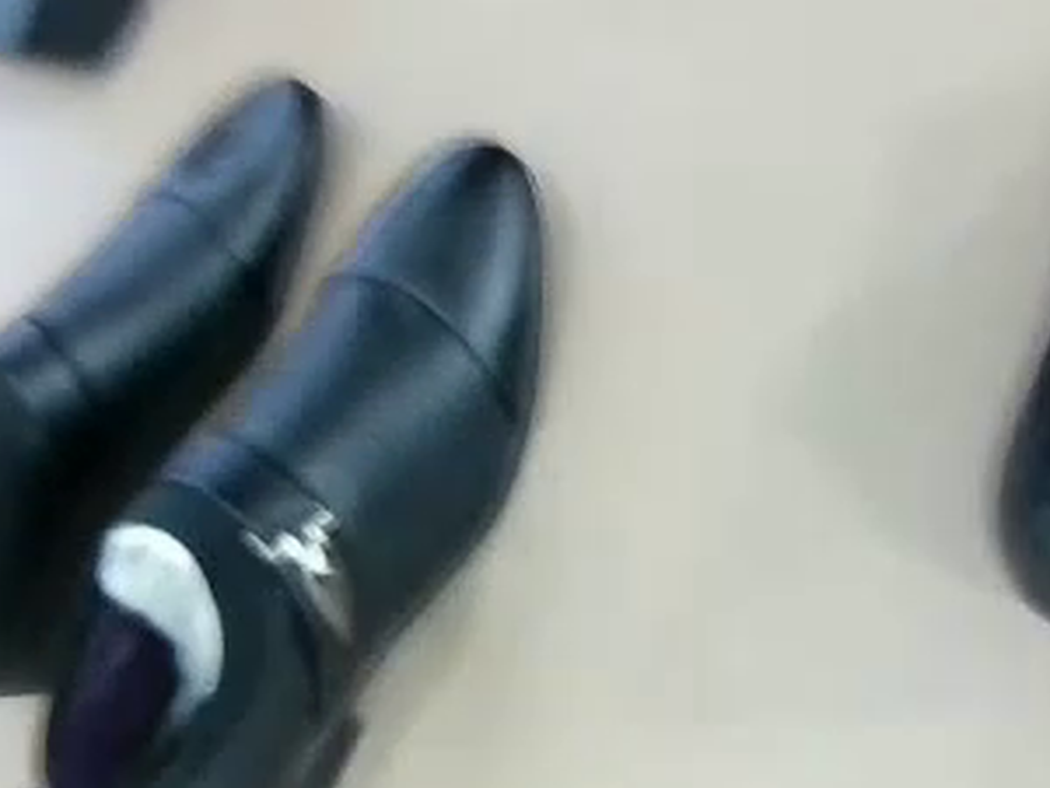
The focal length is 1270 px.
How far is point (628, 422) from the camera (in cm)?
41.9
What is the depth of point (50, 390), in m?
0.410
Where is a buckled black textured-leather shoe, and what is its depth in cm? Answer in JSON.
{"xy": [292, 541], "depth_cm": 37.1}
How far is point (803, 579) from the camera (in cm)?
39.1
